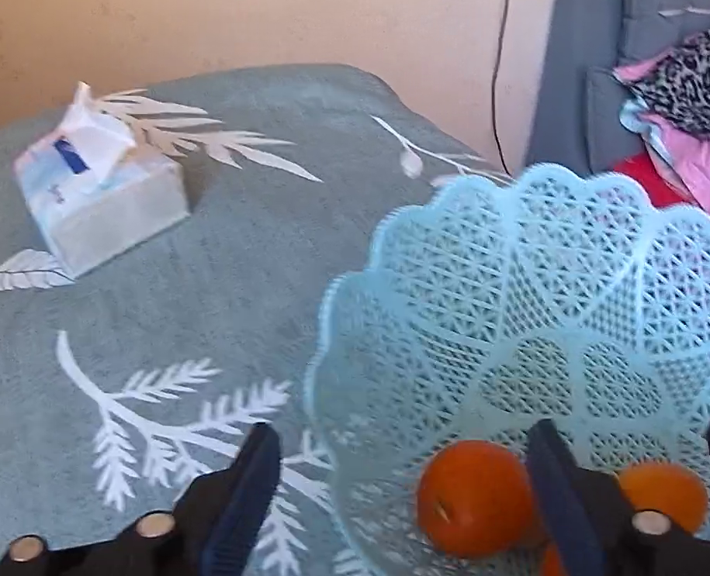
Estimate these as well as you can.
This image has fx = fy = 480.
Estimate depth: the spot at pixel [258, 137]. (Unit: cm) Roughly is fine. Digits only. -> 38
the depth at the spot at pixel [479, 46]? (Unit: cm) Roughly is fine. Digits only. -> 120
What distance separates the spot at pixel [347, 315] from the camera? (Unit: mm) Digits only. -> 178
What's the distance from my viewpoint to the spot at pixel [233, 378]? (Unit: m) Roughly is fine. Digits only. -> 0.21
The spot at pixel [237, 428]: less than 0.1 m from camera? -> No
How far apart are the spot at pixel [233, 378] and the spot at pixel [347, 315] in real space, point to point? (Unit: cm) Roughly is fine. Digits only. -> 7
